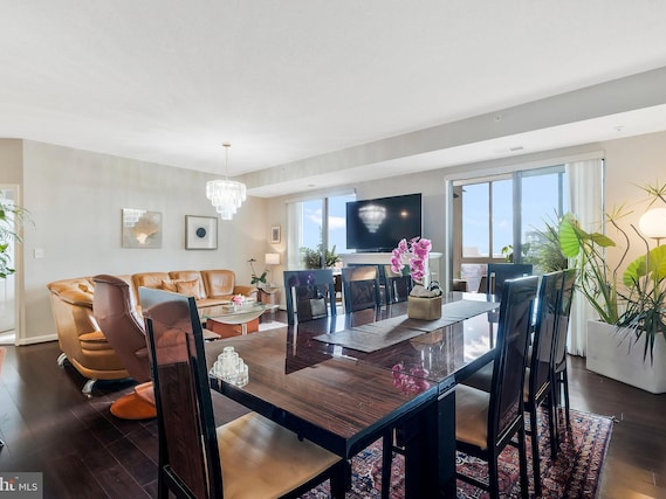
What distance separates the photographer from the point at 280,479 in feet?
3.48

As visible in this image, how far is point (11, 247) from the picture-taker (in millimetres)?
4635

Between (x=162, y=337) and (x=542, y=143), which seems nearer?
(x=162, y=337)

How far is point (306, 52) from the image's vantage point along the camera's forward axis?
253 cm

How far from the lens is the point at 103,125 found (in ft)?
13.1

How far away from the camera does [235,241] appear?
6.92m

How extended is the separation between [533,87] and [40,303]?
622 cm

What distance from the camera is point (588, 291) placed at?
12.0 ft

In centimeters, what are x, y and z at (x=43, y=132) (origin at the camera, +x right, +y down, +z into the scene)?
(-350, -142, 425)

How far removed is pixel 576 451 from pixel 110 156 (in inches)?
249

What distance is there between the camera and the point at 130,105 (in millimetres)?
3443

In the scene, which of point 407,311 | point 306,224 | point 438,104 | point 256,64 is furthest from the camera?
point 306,224

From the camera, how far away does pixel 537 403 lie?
174 centimetres

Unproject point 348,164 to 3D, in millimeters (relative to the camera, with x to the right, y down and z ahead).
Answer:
(217, -1208, 4924)

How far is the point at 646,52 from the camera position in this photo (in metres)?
2.53

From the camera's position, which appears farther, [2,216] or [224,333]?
[224,333]

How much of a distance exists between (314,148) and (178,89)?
2.17 meters

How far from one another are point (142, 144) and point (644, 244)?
596cm

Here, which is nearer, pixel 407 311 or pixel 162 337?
pixel 162 337

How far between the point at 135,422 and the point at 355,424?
7.47 feet

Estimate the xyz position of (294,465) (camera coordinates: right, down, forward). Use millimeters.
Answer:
(-123, 692, 1114)

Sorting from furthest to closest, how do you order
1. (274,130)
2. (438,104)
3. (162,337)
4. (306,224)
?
1. (306,224)
2. (274,130)
3. (438,104)
4. (162,337)

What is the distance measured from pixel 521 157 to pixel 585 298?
1768 mm
